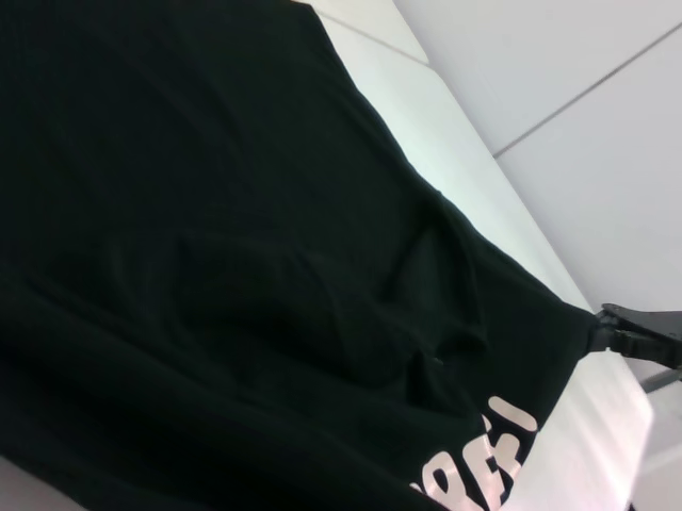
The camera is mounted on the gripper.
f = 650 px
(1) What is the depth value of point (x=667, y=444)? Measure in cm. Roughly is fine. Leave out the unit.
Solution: 210
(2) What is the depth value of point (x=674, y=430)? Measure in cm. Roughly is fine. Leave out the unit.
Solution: 209
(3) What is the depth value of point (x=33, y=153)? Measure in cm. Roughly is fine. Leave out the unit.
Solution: 28
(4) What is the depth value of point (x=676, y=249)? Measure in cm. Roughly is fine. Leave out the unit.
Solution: 86
